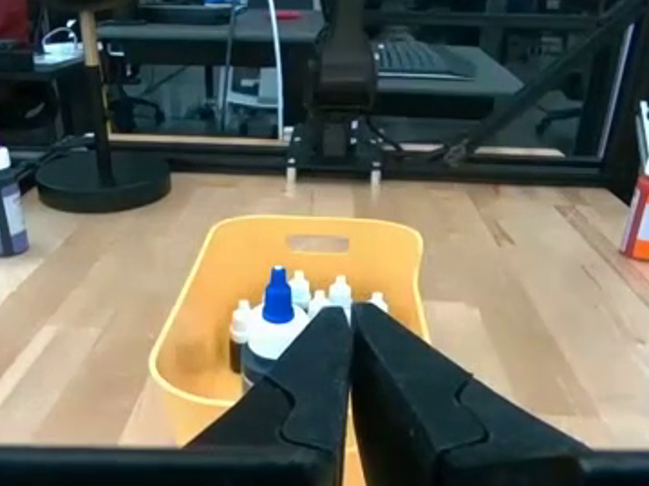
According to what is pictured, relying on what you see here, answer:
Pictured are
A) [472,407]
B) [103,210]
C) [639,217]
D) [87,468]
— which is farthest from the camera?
[103,210]

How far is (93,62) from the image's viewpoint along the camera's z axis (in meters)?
0.608

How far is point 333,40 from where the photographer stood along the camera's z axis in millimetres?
671

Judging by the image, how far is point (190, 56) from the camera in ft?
3.438

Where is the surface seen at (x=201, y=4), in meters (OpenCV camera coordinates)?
(-0.270, -0.523, 1.256)

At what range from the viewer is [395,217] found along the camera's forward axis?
65.0 centimetres

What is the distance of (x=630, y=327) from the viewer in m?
0.462

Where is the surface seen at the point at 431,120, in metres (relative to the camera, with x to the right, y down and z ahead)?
(0.196, -0.228, 1.088)

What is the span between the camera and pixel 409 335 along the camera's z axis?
9.1 cm

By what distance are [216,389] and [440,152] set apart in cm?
52.8

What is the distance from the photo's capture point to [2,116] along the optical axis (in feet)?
7.540

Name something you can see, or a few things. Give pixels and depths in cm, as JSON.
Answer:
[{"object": "table", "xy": [508, 299], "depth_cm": 49.4}]

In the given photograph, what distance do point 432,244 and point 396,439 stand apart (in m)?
0.523

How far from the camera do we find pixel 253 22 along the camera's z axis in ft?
3.677

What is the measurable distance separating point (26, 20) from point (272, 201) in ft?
6.316

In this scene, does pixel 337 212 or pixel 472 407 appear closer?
pixel 472 407

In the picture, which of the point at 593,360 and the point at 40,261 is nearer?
the point at 593,360

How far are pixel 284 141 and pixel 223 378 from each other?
515 mm
